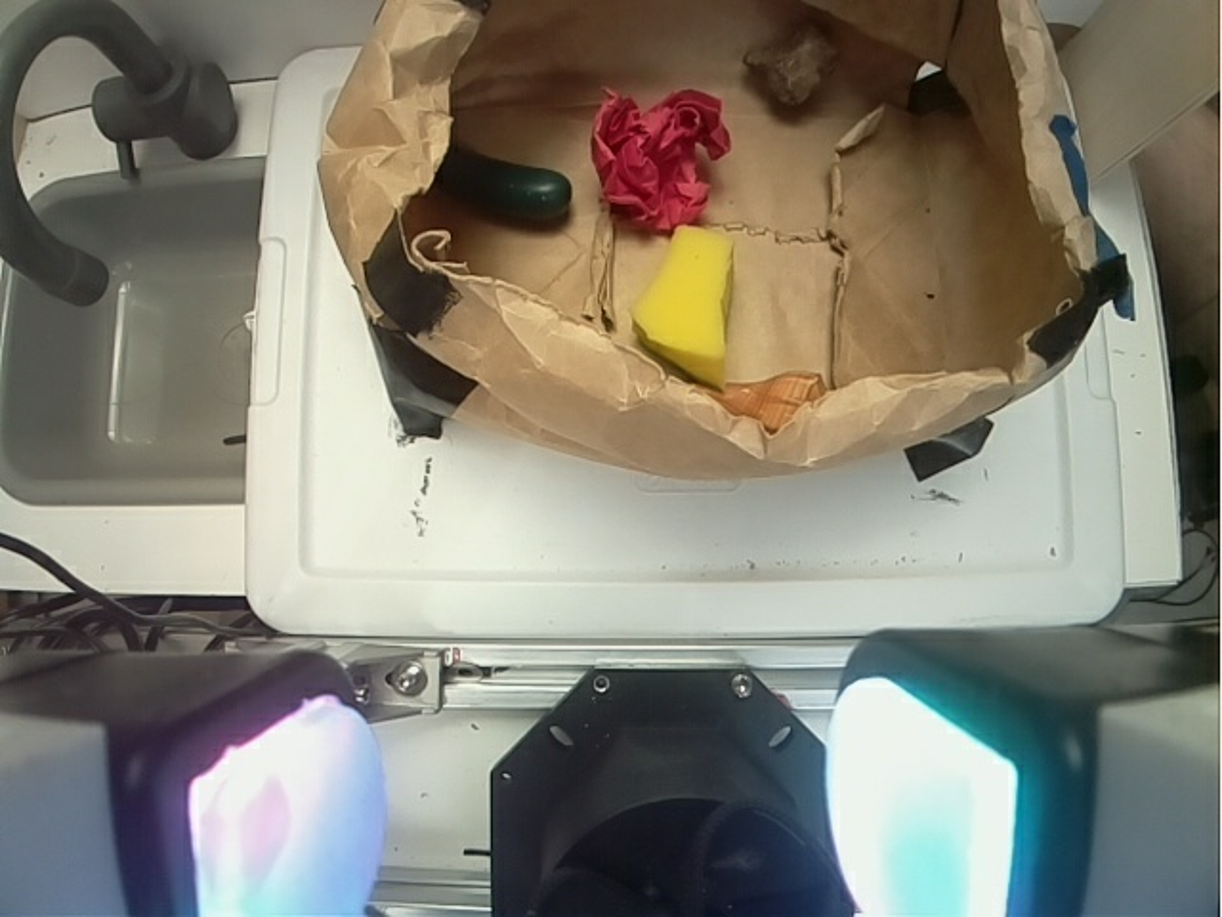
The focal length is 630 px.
Input: What is the real-world size of the sponge at its longest?
1: 60 millimeters
2: 238 millimeters
3: 120 millimeters
4: 30 millimeters
Output: 1
Input: How far from the camera would you say the grey sink is?
1: 186 millimeters
2: 314 millimeters
3: 110 millimeters
Output: 2
Input: Is the sponge small enough across to fit a 19 millimeters opening?
1: No
2: Yes
Output: 1
Input: How far is the sponge from me, looking through this camera?
1: 261 millimeters
2: 124 millimeters
3: 59 millimeters
4: 28 millimeters
Output: 1
